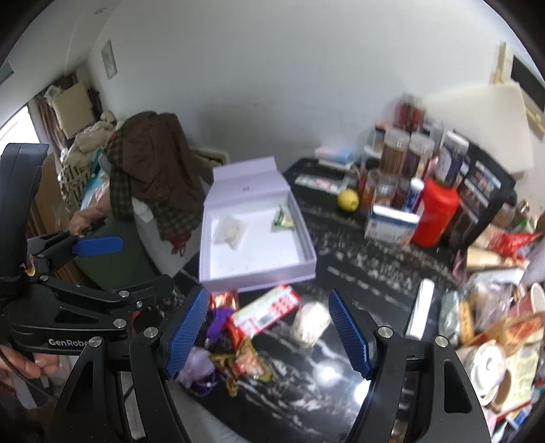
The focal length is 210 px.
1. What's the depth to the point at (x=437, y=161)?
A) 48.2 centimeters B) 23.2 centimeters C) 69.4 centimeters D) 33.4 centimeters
D
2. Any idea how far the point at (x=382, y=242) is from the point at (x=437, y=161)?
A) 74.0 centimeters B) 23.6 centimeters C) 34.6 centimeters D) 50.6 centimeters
B
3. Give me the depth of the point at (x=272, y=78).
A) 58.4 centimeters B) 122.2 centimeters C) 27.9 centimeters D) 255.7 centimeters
A
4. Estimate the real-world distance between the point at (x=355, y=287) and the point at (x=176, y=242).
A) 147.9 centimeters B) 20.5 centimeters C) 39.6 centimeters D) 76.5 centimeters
D
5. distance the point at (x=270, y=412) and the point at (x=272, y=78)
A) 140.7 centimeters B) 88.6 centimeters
B
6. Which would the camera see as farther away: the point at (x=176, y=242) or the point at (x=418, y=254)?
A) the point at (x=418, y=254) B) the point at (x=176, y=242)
B
